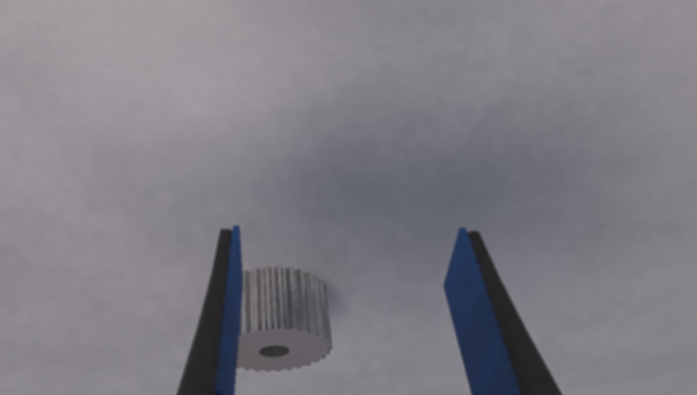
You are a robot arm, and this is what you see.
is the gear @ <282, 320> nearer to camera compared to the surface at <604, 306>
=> yes
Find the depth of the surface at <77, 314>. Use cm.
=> 21 cm
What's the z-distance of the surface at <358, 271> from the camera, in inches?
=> 8 in
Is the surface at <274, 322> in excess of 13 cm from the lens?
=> yes
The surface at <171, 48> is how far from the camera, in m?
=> 0.12 m
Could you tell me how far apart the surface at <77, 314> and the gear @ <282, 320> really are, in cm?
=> 9 cm
